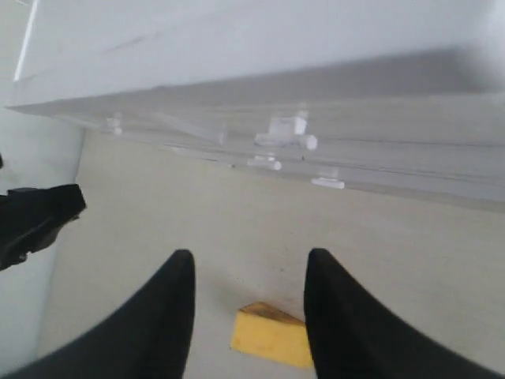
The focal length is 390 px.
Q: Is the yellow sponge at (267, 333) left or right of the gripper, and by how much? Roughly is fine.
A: 16 millimetres to the right
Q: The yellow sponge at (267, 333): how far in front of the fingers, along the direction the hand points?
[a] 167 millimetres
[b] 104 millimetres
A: a
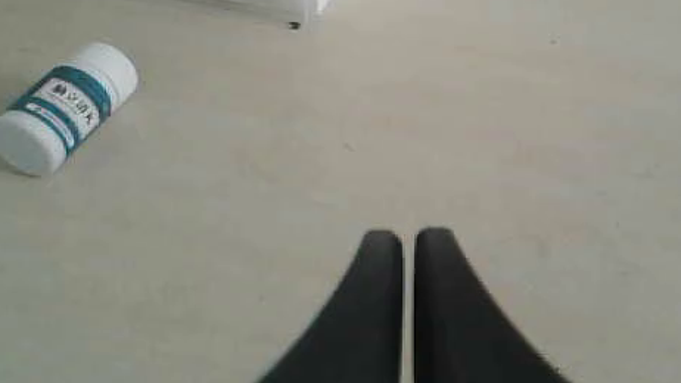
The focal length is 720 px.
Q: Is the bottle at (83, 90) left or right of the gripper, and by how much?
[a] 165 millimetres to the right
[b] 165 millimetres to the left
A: b
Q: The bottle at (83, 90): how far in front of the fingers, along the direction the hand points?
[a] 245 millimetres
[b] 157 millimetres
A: a
